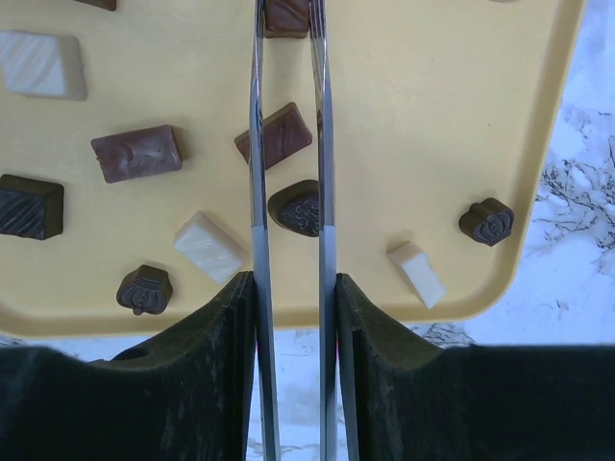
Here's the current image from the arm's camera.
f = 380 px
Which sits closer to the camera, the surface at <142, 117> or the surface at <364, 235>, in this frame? Looking at the surface at <142, 117> and the surface at <364, 235>, the camera sits closer to the surface at <142, 117>.
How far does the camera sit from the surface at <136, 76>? The range from the camera to the surface at <136, 76> is 17.3 cm.
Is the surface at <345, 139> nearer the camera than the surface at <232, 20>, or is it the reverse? In the depth comparison of the surface at <345, 139> and the surface at <232, 20>, the closer one is the surface at <232, 20>.
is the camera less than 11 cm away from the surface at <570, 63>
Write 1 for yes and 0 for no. 0
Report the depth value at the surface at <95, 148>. The surface at <95, 148> lies at roughly 16.6 cm from the camera.
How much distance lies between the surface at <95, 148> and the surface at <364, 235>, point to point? The segment joining the surface at <95, 148> and the surface at <364, 235> has a length of 14.3 cm.
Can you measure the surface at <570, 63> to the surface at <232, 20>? The estimated distance from the surface at <232, 20> to the surface at <570, 63> is 16.9 cm.
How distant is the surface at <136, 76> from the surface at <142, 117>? distance from the surface at <142, 117> to the surface at <136, 76> is roughly 1.9 cm
